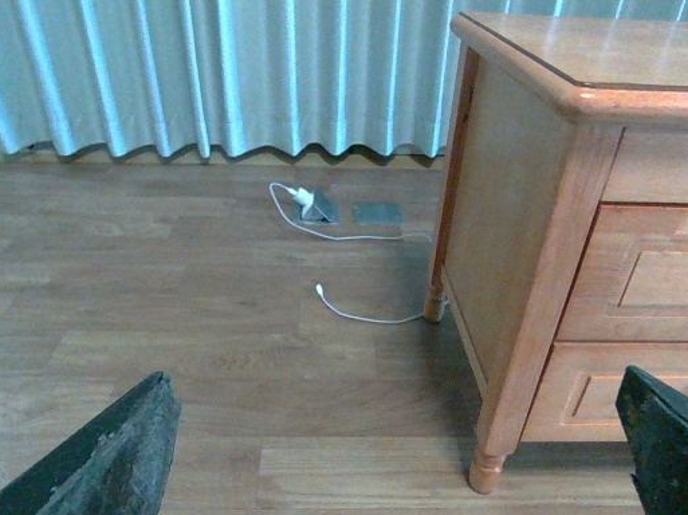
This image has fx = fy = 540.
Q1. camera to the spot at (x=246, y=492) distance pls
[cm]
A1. Estimated at 67.1 cm.

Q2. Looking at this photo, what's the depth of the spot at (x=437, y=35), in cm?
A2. The camera is 148.9 cm from the spot at (x=437, y=35).

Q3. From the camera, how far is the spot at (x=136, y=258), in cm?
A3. Roughly 115.5 cm from the viewpoint.

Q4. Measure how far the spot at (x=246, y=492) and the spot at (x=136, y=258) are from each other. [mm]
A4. It's about 656 mm.

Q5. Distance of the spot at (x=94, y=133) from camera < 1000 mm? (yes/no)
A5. No.

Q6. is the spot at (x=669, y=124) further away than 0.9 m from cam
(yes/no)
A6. No.

